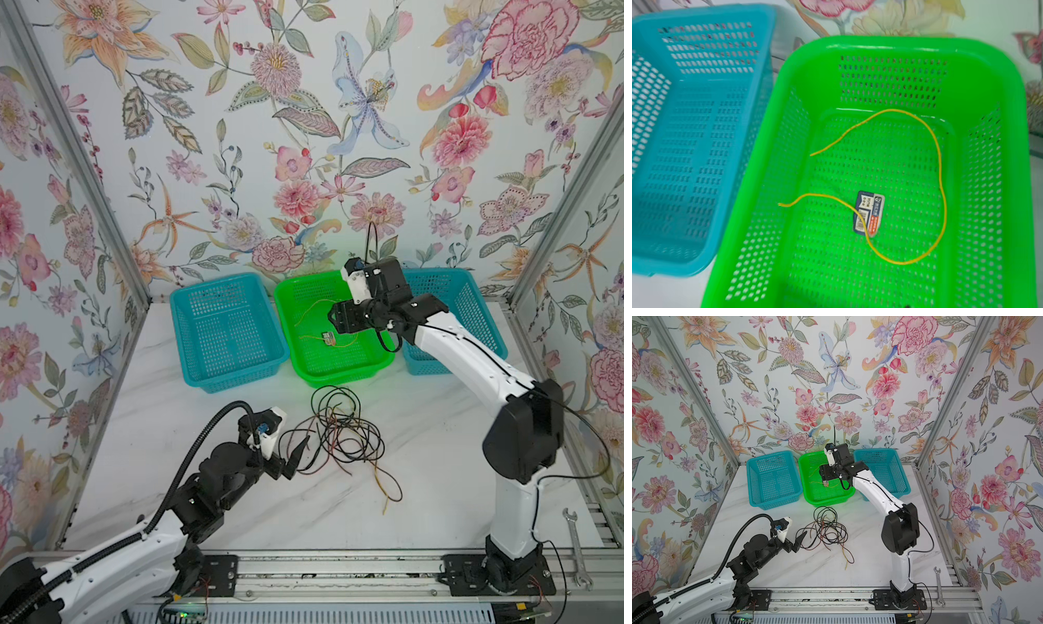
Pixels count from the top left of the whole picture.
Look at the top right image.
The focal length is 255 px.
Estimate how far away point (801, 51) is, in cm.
32.3
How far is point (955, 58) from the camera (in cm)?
29.1
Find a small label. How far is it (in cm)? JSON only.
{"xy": [869, 214], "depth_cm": 32.1}
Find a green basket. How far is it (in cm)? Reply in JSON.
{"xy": [891, 43], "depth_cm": 30.4}
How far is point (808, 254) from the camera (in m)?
0.32
